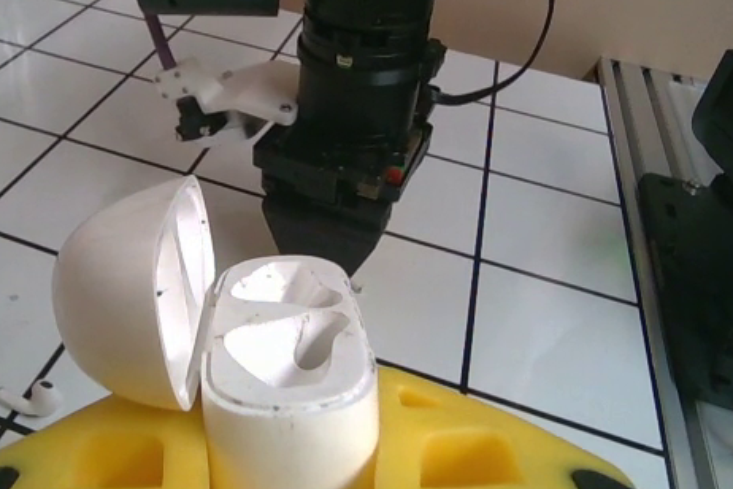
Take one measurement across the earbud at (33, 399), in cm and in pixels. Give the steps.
Physical span ≈ 2.7 cm
Edge pixels: (4, 405), (61, 394)
Apparent span = √((61 − 4)² + (405 − 394)²) = 58 px
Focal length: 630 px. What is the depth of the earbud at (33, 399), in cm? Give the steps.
Depth = focal length × physical span / apparent span = 630 × 2.7 / 58 = 29.3 cm
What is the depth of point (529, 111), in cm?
54.9
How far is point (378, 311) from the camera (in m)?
0.36
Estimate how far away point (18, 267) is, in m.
0.36
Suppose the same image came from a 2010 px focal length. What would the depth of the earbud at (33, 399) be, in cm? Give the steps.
Depth = focal length × physical span / apparent span = 2010 × 2.7 / 58 = 93.6 cm
